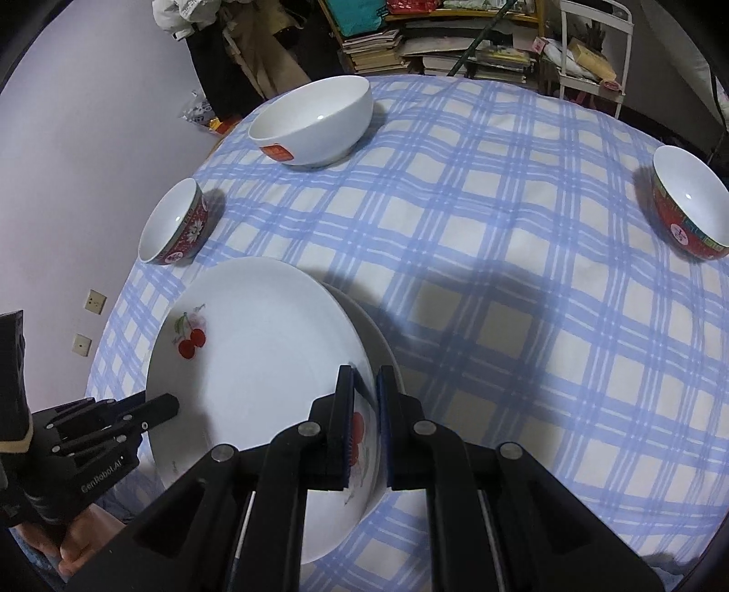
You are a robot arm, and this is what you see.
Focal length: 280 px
point (308, 122) distance from viewpoint: 28 cm
point (389, 201)-point (235, 361) closer to camera: point (235, 361)
which farther point (476, 160) vs point (448, 319): point (476, 160)
est. distance point (235, 361) to point (448, 319): 14 cm
point (155, 432) depth estimate: 15 cm
distance from point (476, 160) to point (308, 122): 20 cm
line length point (155, 432) to point (436, 410): 20 cm
point (436, 410) depth: 15 cm
